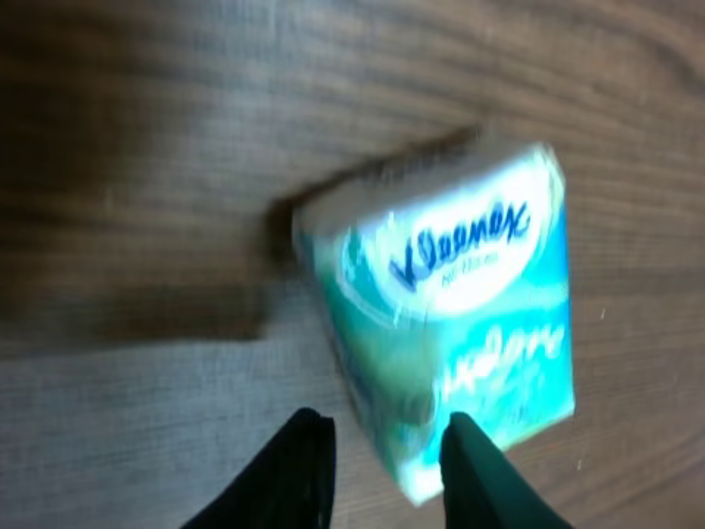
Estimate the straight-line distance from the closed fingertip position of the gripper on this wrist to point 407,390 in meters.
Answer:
0.011

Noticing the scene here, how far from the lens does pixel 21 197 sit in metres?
0.082

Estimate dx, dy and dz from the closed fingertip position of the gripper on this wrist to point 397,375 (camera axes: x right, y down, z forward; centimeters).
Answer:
(0.4, -1.3, -0.3)

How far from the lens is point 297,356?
11.5 centimetres

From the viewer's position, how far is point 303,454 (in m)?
0.077

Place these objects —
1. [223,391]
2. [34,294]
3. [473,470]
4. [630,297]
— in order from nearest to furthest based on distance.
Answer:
[473,470] → [34,294] → [223,391] → [630,297]

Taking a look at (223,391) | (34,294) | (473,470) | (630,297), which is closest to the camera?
(473,470)

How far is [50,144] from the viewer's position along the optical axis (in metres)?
0.081

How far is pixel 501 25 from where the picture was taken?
10.2 centimetres

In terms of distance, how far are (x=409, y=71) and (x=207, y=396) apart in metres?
0.084

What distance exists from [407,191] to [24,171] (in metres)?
0.064

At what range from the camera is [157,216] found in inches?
3.58

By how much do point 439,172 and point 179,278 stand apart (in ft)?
0.183

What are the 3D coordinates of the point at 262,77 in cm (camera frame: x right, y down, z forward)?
(-1.6, -3.4, 8.8)

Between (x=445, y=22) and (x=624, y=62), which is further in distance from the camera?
(x=624, y=62)

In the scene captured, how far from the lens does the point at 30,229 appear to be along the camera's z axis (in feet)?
0.276

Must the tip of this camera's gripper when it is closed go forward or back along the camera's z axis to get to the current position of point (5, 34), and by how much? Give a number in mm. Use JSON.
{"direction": "back", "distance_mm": 22}

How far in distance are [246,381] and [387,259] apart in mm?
51

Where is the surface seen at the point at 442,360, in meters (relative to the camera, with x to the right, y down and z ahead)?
(0.018, 0.019, 0.092)

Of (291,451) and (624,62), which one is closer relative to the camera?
(291,451)

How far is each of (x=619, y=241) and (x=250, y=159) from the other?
117mm

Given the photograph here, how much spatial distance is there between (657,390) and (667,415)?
24mm

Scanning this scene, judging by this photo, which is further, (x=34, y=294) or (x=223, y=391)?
(x=223, y=391)

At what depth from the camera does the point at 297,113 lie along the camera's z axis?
0.093m

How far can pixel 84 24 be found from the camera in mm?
76

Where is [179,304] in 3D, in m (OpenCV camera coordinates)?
(-0.035, 0.008, 0.099)

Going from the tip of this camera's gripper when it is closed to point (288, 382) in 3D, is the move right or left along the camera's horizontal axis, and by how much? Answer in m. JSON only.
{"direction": "left", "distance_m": 0.020}
